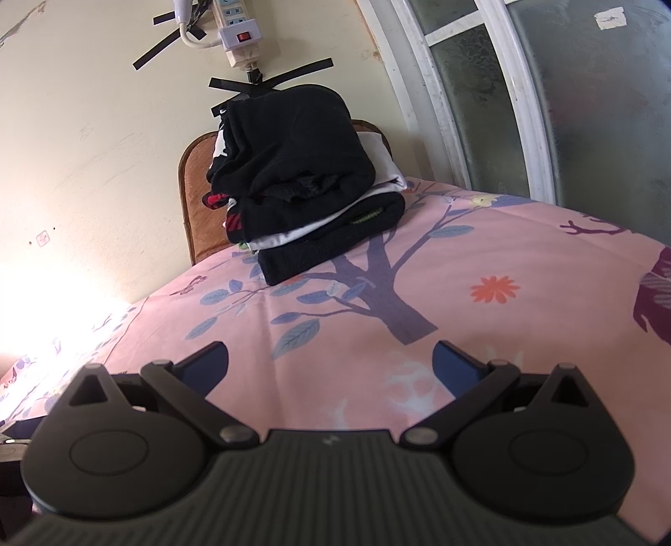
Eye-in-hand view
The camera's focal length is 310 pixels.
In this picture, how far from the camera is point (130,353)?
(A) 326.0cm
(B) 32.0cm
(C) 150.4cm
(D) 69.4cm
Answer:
B
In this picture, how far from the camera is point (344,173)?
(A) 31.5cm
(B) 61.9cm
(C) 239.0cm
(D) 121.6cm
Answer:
A
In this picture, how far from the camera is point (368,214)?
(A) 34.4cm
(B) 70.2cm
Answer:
A
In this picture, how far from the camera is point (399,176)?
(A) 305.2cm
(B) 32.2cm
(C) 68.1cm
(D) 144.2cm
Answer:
B
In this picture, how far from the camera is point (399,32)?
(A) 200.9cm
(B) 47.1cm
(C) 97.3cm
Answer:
B
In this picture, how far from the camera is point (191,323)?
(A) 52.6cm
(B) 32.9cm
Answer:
B
